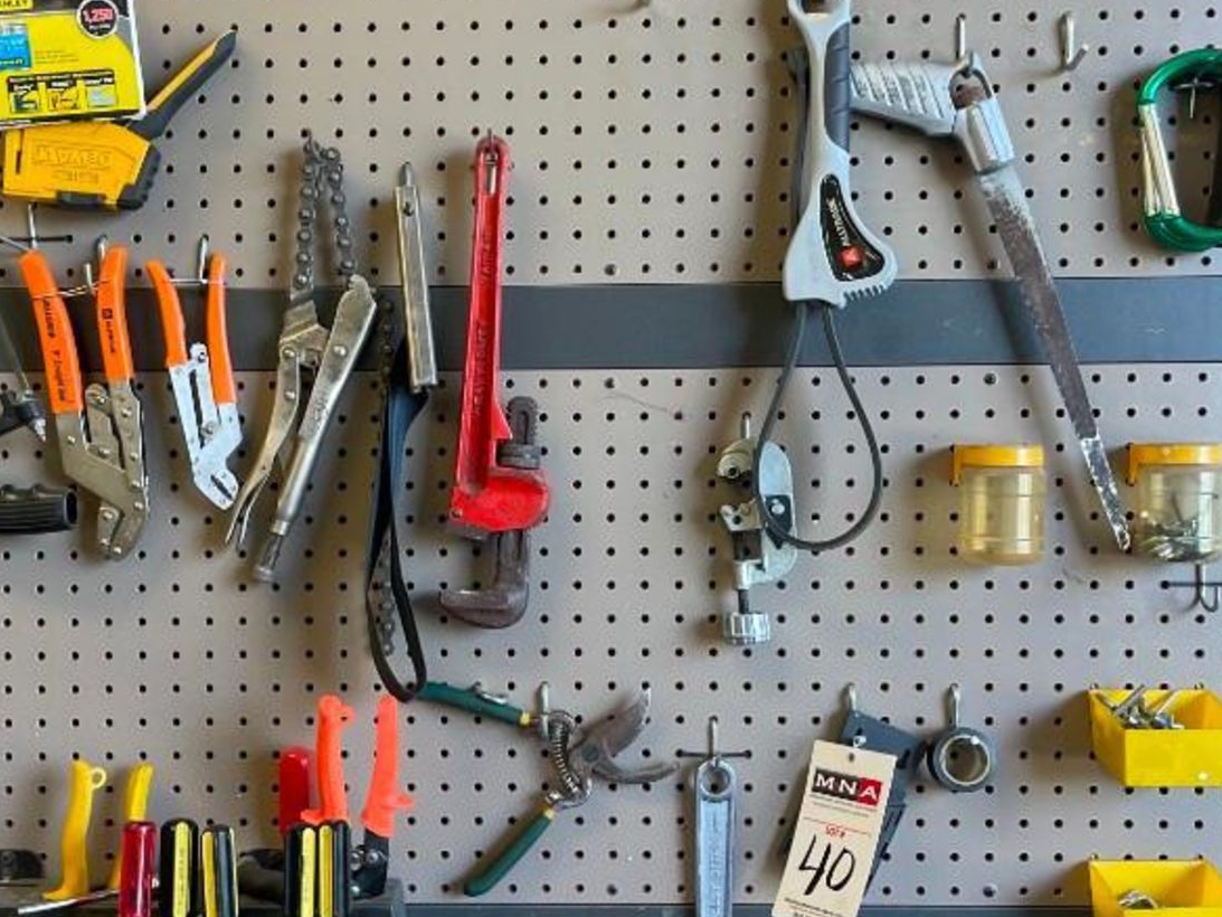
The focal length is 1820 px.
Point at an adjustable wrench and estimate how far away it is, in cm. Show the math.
Position in the image: (486, 425)
Edges: (486, 138), (500, 623)
Span in pixels = sqrt((500 - 486)**2 + (623 - 138)**2) = 485 px
Real span ~ 35.4 cm
Distance = focal length * real span / span in pixels = 1820 * 35.4 / 485 = 132.8 cm
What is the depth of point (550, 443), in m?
1.366
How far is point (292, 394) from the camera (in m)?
1.342
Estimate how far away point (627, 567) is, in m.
1.376
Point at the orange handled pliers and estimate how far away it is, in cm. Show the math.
Position in the image: (94, 406)
Edges: (38, 252), (124, 555)
Span in pixels = sqrt((124 - 38)**2 + (555 - 252)**2) = 315 px
Real span ~ 23.5 cm
Distance = focal length * real span / span in pixels = 1820 * 23.5 / 315 = 135.8 cm
